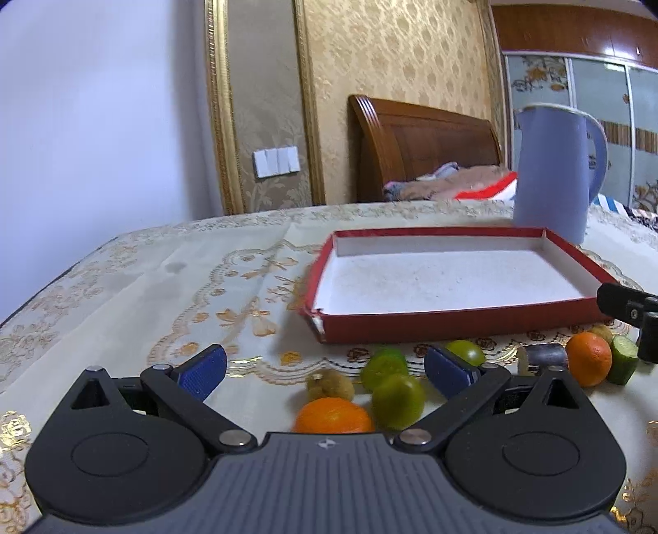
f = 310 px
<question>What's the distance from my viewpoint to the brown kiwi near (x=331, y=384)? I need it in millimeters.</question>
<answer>177</answer>
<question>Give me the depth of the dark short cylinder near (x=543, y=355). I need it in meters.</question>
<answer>0.159</answer>
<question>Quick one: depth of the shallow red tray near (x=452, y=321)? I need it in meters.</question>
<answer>0.219</answer>
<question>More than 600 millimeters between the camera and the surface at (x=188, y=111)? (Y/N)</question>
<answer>Y</answer>
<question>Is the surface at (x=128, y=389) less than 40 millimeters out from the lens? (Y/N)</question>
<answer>N</answer>
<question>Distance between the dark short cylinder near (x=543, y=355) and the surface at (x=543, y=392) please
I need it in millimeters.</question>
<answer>122</answer>
